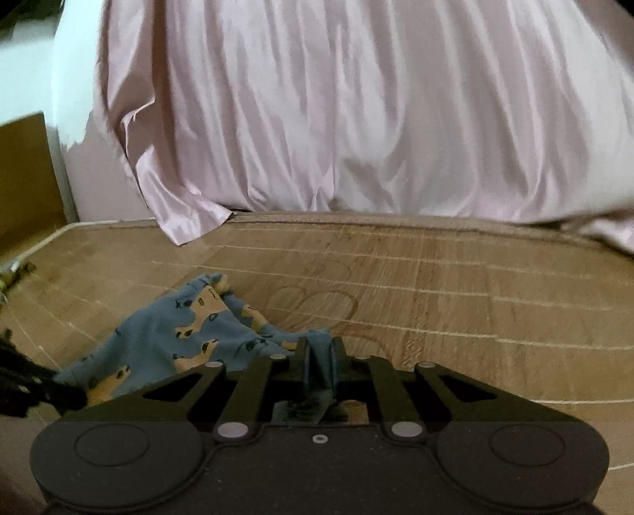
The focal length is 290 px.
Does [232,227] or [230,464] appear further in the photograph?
[232,227]

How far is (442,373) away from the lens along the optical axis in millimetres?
77

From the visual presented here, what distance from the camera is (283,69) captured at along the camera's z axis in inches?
17.73

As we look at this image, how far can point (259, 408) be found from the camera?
2.42 inches

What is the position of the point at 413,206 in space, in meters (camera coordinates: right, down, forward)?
(0.157, -0.102, 0.474)

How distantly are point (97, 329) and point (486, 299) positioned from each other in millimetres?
455

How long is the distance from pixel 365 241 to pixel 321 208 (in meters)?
0.162

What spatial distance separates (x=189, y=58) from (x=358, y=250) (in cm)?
49.8

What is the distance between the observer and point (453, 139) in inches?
15.21

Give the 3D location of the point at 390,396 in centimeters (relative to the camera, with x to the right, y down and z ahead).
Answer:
(1.7, 3.2, 6.6)

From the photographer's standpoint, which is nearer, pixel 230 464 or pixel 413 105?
pixel 230 464

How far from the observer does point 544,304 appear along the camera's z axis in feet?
0.786

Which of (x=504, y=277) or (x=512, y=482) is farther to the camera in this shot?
(x=504, y=277)

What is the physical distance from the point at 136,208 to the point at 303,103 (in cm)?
59.0

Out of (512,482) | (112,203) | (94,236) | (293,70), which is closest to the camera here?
(512,482)

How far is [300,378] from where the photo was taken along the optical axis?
0.085m

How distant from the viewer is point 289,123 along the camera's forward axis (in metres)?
0.501

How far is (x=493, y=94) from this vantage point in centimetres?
31.9

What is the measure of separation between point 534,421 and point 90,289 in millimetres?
555

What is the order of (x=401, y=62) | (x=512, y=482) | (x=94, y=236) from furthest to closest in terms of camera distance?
(x=94, y=236) → (x=401, y=62) → (x=512, y=482)

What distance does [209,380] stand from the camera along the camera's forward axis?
0.074m

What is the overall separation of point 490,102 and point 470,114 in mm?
39

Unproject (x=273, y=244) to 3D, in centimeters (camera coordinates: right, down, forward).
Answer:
(-7.2, -3.4, 44.3)
